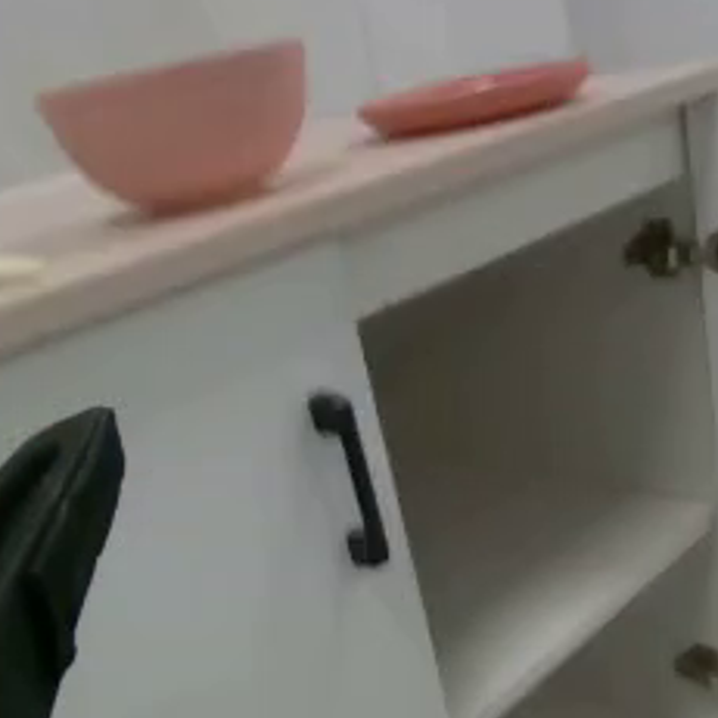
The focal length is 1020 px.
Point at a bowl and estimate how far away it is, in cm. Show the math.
Position in the image: (178, 132)
Opposite edges: (72, 159), (303, 111)
Size in the image = sqrt((303 - 72)^2 + (159 - 111)^2) = 236 px
True size ≈ 12.8 cm
Distance = focal length * true size / size in the image = 1020 * 12.8 / 236 = 55.3 cm
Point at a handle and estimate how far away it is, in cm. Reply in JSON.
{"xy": [337, 424], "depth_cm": 54.5}
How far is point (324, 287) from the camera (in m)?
0.548
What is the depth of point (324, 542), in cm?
57.3
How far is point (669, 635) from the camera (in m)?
0.995
